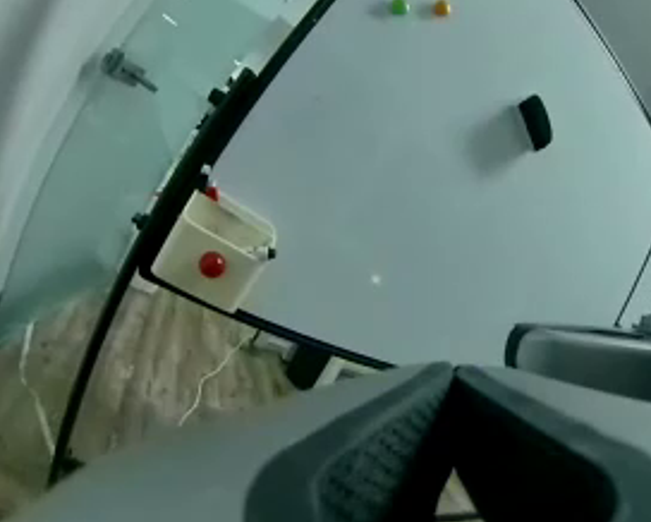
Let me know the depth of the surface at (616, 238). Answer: 0.779 m
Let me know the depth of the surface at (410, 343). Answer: 0.705 m
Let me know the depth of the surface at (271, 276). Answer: 0.596 m
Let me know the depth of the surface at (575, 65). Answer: 0.575 m
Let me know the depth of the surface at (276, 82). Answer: 0.496 m
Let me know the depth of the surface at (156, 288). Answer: 2.229 m
